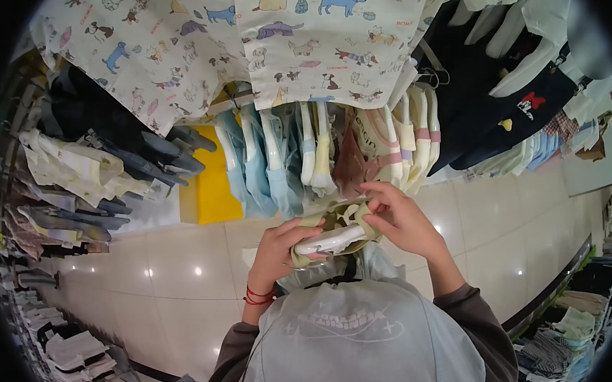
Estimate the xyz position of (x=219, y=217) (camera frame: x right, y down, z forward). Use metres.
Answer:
(-0.573, 0.174, 1.339)

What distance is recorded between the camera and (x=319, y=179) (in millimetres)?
480

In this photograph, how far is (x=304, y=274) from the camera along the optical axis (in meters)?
0.422

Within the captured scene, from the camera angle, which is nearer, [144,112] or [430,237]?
[144,112]

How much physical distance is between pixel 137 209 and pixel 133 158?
3.047 ft

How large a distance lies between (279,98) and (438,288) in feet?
1.201

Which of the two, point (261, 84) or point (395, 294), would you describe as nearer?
point (261, 84)

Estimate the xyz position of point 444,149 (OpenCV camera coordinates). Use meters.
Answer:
(0.382, -0.118, 0.503)

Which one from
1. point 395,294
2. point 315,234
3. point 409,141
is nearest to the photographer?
point 395,294

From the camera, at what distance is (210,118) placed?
0.425 m

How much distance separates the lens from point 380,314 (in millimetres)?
217

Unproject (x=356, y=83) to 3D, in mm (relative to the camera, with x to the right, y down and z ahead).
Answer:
(55, -118, 213)

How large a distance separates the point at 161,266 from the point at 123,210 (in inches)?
28.33

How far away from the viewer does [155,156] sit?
0.508 m

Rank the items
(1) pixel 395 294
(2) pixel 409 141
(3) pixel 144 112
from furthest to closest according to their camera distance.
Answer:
(2) pixel 409 141 → (1) pixel 395 294 → (3) pixel 144 112

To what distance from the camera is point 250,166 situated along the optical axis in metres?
0.504

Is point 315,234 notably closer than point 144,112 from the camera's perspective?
No

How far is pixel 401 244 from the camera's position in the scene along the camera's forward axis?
0.262 metres

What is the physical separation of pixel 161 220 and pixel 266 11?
135.4 centimetres

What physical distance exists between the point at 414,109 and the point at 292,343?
0.573 meters

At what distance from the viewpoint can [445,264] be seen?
0.823 feet

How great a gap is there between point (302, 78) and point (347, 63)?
5.3 centimetres

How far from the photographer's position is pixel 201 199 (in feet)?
4.247
